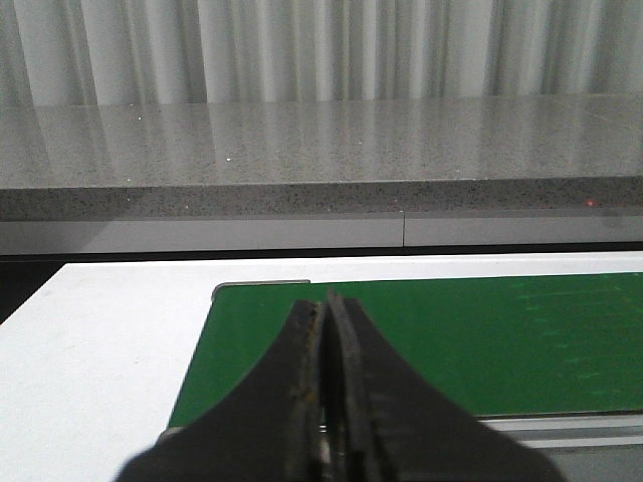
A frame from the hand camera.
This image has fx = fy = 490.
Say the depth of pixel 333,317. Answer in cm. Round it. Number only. 11
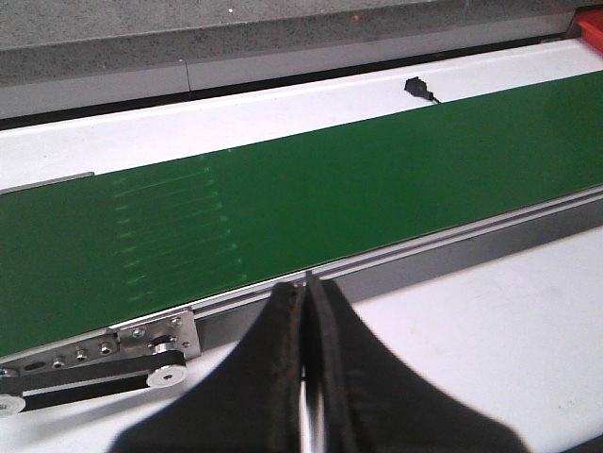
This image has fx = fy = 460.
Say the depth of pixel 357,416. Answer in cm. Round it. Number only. 6
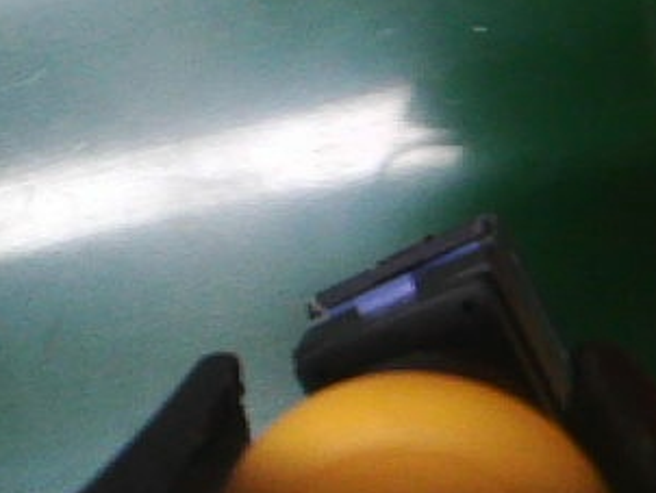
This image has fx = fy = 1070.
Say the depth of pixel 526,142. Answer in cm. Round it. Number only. 25
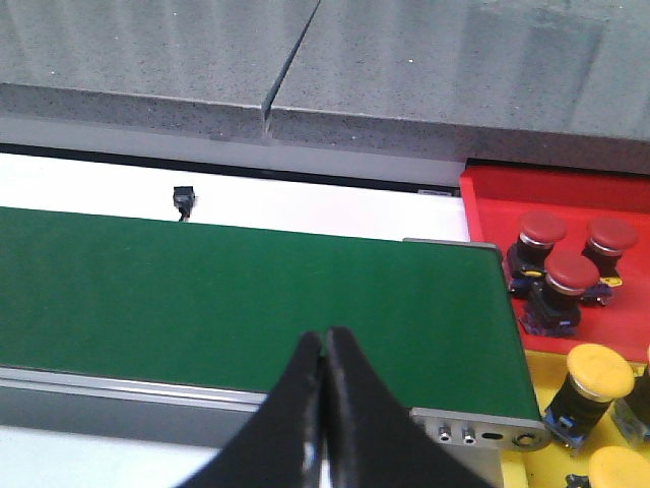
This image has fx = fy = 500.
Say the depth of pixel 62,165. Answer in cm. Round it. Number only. 59
